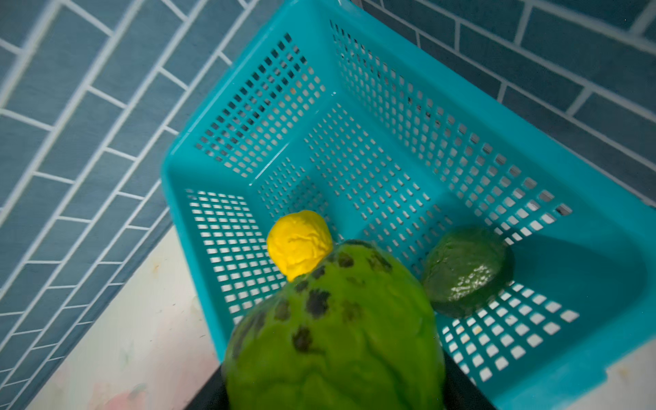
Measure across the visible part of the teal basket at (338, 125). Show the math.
True size ≈ 37.0 cm
Opposite edges: (194, 117), (589, 388)
Size in pixels = sqrt((589 - 194)^2 + (388 - 117)^2) = 479 px
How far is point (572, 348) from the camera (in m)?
0.108
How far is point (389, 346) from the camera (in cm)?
6.0
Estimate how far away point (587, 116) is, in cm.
19.2
